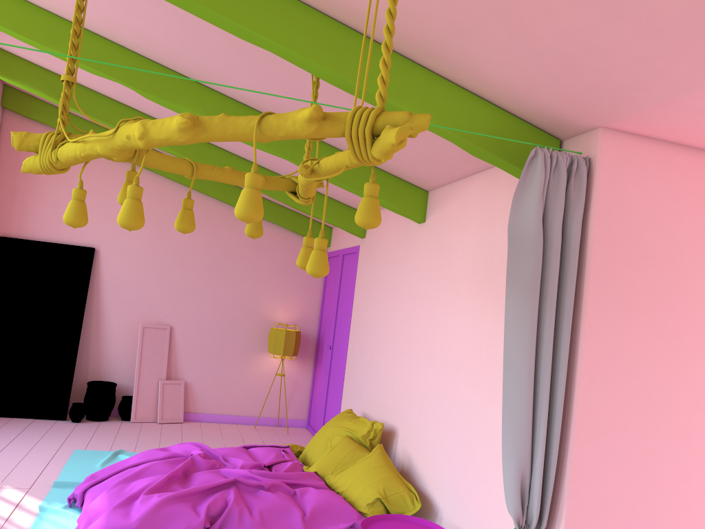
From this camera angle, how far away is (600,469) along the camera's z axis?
10.5 ft

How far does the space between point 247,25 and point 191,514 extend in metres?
3.06

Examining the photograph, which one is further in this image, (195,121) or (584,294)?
(584,294)

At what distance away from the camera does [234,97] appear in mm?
4986

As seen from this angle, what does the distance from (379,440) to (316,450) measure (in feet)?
2.08

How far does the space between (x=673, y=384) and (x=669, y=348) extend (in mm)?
201

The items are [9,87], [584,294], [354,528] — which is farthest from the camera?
[9,87]

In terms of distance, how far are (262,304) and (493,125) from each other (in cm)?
584

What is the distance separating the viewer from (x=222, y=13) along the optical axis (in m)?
3.04

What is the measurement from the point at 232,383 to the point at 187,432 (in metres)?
1.06

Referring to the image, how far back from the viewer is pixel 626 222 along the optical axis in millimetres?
3271

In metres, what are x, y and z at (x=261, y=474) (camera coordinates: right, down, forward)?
(-0.71, 1.59, 4.78)

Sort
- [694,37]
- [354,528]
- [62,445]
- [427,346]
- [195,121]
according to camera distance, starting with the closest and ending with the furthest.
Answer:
1. [195,121]
2. [694,37]
3. [354,528]
4. [427,346]
5. [62,445]

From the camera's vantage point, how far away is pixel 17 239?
783cm

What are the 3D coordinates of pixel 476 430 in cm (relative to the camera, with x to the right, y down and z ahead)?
(84, 107, 411)

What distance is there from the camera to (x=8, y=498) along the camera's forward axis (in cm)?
485

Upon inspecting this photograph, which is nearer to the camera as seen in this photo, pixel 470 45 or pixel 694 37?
pixel 694 37

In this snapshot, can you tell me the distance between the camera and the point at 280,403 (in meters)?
8.78

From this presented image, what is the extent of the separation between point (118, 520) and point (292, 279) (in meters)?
5.17

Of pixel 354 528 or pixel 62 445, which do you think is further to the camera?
pixel 62 445

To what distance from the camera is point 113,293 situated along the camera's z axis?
26.9 ft

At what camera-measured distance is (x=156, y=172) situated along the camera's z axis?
326 inches

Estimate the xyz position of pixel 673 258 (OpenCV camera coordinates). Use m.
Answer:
(1.76, -0.07, 3.35)
